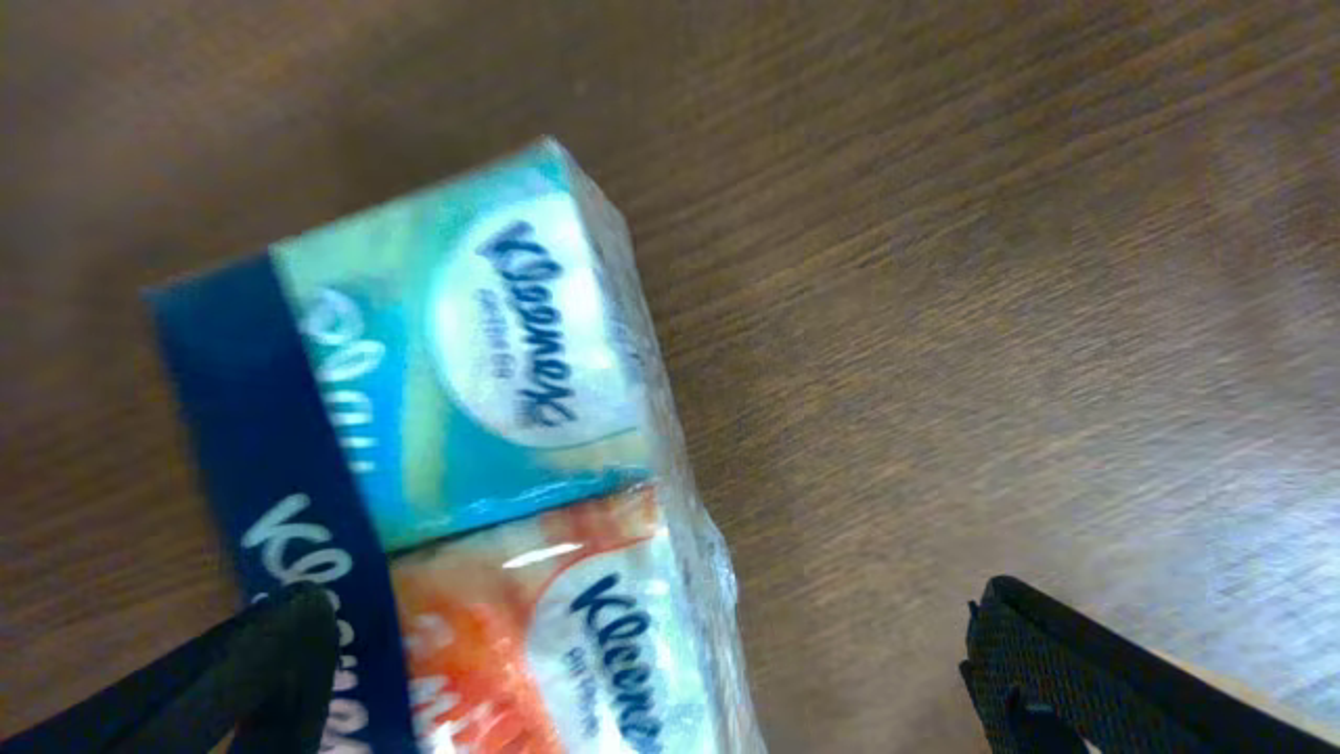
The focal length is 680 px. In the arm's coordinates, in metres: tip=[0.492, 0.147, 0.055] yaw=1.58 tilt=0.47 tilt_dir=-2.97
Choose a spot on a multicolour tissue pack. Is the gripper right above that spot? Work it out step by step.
Multicolour tissue pack: pixel (415, 367)
Spot straight below the gripper: (667, 610)
Error right in the picture ≈ -0.037 m
Error up in the picture ≈ 0.035 m
Picture right, in the arm's axes = (cos(yaw), sin(yaw)) = (cos(1.58), sin(1.58)) = (-0.009, 1.000)
Picture up, in the arm's axes = (-sin(yaw), cos(yaw)) = (-1.000, -0.009)
Move = error right * picture right + error up * picture up = -0.037 * (-0.009, 1.000) + 0.035 * (-1.000, -0.009) = (-0.035, -0.037) m
Goal = tip + move = (0.492, 0.147) + (-0.035, -0.037) = (0.457, 0.110) m
Length of the move = sqrt((-0.035)^2 + (-0.037)^2) = 0.051 m
Lined up (within 0.02 m)? 0.051 >= 0.02, so no
